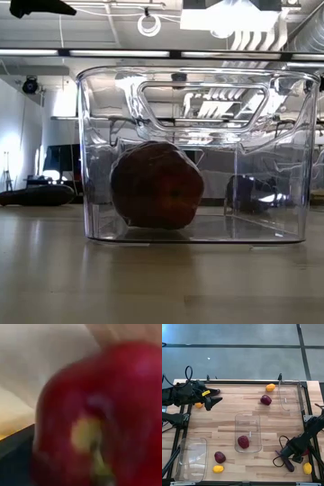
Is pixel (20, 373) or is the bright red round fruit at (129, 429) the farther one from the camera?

Pixel (20, 373).

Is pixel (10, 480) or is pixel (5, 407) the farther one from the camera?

Pixel (5, 407).

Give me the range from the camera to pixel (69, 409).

7.3 cm.

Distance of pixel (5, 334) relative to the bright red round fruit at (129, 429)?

6.1 cm.

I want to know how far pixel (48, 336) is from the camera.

9.1 cm.

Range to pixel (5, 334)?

9.1 cm.

